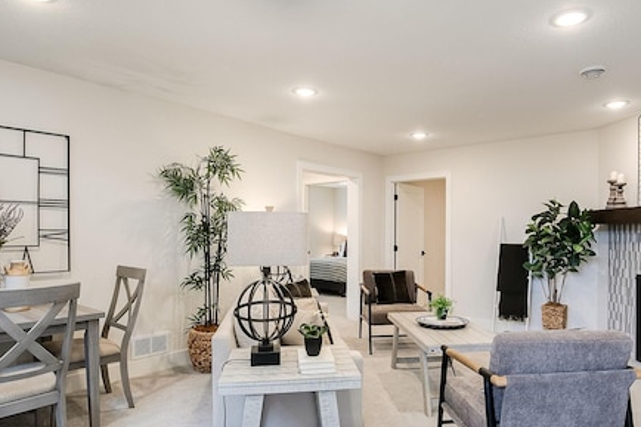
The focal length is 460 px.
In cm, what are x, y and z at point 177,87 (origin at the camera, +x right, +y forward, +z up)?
(-114, 384, 101)

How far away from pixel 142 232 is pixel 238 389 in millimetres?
2433

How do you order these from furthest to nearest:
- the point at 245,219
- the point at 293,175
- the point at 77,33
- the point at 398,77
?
the point at 293,175 > the point at 398,77 > the point at 77,33 > the point at 245,219

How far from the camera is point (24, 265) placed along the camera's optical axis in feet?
10.3

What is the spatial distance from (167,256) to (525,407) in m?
3.28

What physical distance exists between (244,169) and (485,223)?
308 cm

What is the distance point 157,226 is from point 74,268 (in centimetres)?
73

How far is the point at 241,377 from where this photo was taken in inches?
81.6

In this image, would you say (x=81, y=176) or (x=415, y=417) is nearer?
(x=415, y=417)

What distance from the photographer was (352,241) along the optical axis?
647 cm

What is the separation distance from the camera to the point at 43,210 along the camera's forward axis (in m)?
3.50

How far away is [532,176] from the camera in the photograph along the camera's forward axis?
5373mm

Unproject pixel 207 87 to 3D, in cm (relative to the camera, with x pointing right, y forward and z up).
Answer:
(-90, 382, 101)

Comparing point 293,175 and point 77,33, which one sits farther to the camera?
point 293,175

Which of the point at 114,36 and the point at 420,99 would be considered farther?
the point at 420,99

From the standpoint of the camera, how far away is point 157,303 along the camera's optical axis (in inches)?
163

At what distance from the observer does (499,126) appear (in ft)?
16.0

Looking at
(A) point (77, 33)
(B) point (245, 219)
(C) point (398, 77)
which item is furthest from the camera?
(C) point (398, 77)

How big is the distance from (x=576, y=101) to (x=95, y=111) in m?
4.03

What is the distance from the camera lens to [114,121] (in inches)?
154

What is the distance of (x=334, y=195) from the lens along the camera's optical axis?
10090 mm

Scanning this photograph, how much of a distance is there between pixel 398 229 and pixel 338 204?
11.5 ft

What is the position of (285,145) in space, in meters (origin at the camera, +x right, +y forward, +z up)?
(-0.38, 5.31, 0.77)
